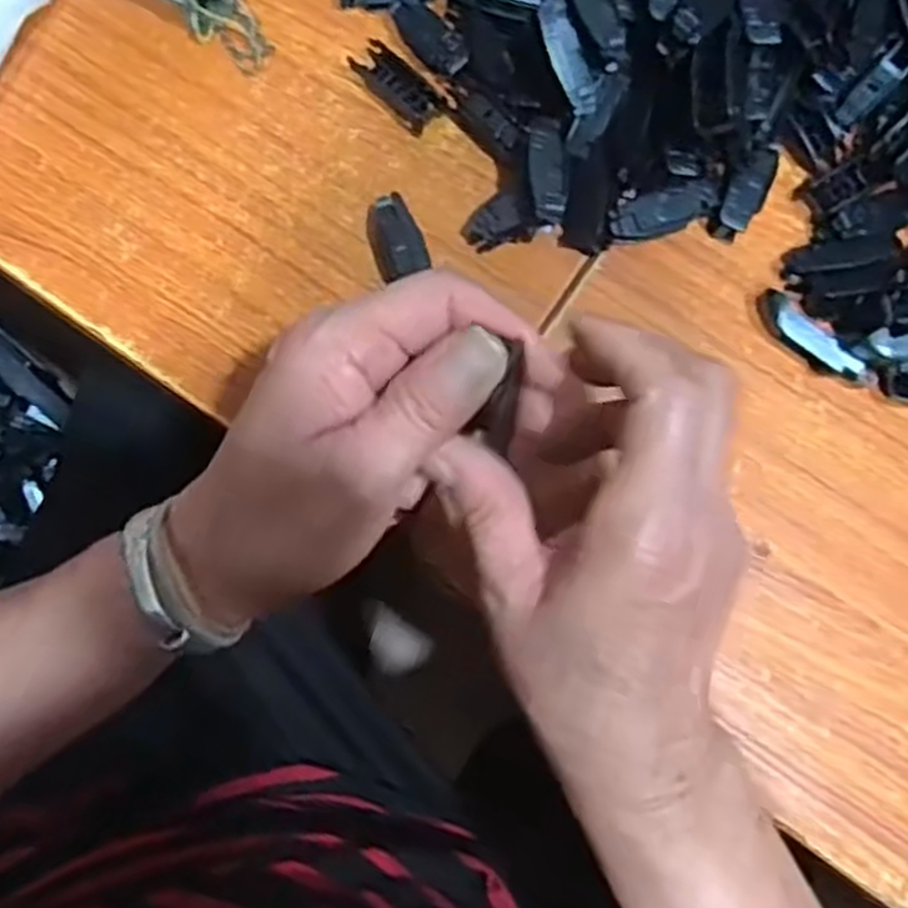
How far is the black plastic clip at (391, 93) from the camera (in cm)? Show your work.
Edge pixels: (368, 44), (441, 116)
Real span ≈ 4.7 cm
Span in the image = √((441 - 368)² + (116 - 44)²) = 103 px
Focal length ≈ 880 px
Depth = focal length · real span / span in the image = 880 · 4.7 / 103 = 40.2 cm
